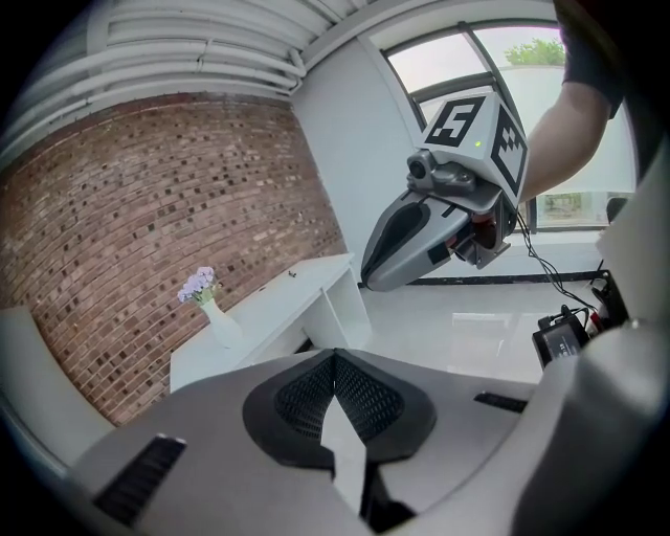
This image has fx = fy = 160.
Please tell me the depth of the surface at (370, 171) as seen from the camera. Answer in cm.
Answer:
142.7
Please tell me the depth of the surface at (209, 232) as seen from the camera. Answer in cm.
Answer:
90.1
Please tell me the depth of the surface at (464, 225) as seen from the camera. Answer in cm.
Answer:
9.9
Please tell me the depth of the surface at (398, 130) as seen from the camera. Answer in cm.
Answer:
109.8
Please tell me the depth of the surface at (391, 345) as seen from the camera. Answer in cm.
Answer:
114.0
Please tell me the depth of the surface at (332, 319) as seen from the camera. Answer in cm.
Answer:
101.3
